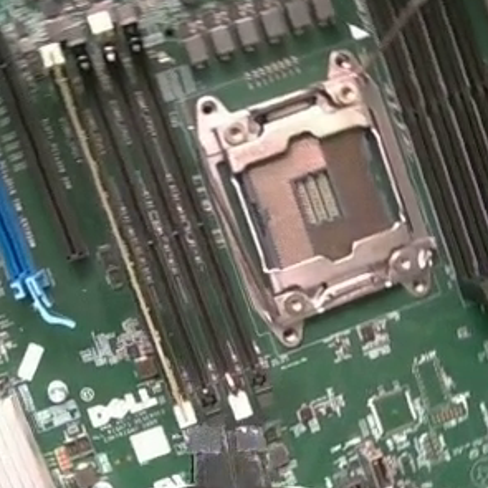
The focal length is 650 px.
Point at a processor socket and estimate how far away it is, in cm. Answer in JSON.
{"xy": [311, 182], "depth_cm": 25.5}
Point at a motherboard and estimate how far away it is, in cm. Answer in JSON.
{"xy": [141, 161], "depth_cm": 24.8}
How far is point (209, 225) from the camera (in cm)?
24.9
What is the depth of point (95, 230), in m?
0.251
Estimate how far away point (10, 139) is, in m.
0.247
